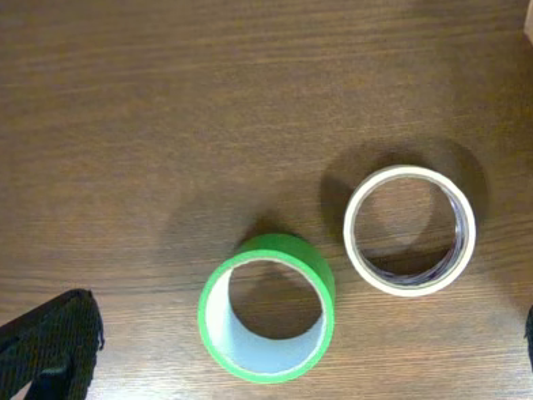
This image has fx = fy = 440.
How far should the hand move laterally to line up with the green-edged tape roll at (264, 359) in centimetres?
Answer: 4.0cm to the left
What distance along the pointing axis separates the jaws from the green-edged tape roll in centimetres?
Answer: Around 14.3cm
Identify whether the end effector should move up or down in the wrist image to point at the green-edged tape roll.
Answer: Down
